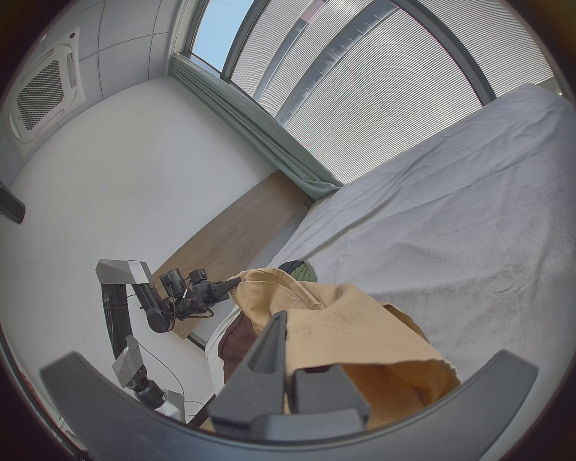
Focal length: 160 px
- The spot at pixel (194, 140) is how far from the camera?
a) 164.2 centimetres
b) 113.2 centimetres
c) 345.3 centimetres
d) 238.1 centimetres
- b) 113.2 centimetres
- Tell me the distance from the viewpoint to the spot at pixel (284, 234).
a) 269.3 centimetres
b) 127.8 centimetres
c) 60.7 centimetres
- b) 127.8 centimetres
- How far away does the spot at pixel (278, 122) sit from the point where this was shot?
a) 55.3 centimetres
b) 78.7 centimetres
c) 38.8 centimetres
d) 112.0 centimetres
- d) 112.0 centimetres
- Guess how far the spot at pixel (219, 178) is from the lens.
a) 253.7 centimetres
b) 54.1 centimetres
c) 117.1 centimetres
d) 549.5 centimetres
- c) 117.1 centimetres
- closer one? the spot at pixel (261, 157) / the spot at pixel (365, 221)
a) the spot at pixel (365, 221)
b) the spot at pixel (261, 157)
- a) the spot at pixel (365, 221)
